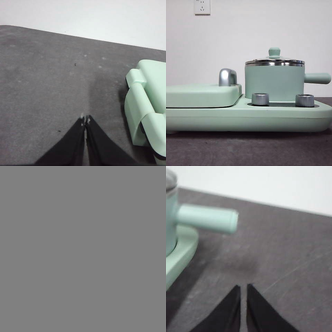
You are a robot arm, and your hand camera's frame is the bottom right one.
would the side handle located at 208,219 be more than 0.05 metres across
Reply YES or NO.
NO
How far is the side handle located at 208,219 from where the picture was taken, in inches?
Estimated at 10.7 inches.
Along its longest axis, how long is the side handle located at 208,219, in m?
around 0.078 metres
